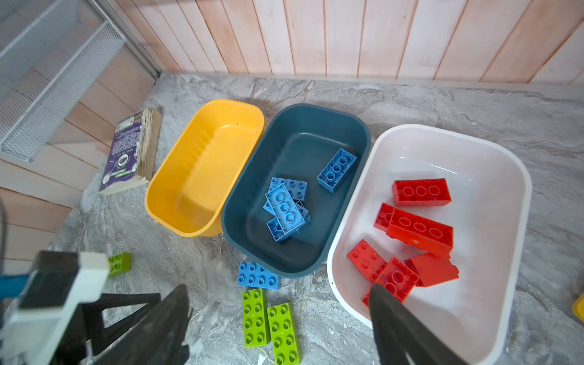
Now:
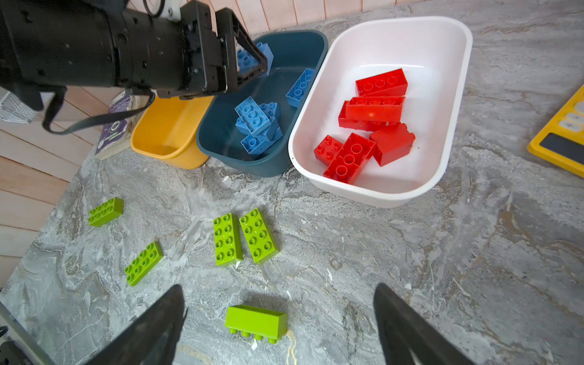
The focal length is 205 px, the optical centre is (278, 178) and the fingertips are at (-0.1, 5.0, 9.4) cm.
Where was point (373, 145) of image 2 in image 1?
[417, 279]
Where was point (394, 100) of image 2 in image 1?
[442, 230]
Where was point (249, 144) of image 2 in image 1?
[275, 227]
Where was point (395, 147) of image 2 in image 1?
[438, 282]
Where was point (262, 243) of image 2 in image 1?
[287, 351]
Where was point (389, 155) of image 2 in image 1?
[430, 286]
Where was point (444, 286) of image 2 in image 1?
out of view
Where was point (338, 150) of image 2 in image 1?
[374, 262]
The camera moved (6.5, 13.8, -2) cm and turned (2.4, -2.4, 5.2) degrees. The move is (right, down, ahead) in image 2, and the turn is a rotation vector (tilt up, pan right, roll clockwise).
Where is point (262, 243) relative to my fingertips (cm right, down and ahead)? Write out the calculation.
Same point in image 1: (287, 351)
Lens distortion: small
With the camera's turn undone = (287, 351) rotated by (-2.4, 2.4, -5.2) degrees = (313, 365)
Parallax in y = 365 - 243 = 122 px
Pixels from centre = 365 - 178 = 187 px
Depth = (focal length · move down - pixels from centre · move ahead) / parallax = (205 · 13.8 - 187 · (-2)) / 122 = (2829 - (-374)) / 122 = 3203 / 122 = 26.3 cm
Right of the camera ≈ -2.0 cm
Down from the camera ≈ 7.8 cm
From the fingertips = (right, down, depth) - fingertips = (-2.0, 7.8, 26.3) - (-0.1, 5.0, 9.4) = (-1.9, 2.8, 16.9) cm
Between the fingers? no
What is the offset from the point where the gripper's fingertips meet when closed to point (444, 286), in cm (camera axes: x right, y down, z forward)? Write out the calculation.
Same point in image 1: out of view, so can't triangulate
Depth by eye ≈ 20.3 cm
Right of the camera ≈ 16.7 cm
Down from the camera ≈ 10.1 cm
From the fingertips = (right, down, depth) - fingertips = (16.7, 10.1, 20.3) - (-0.1, 5.0, 9.4) = (16.8, 5.1, 10.9) cm
Between the fingers? no
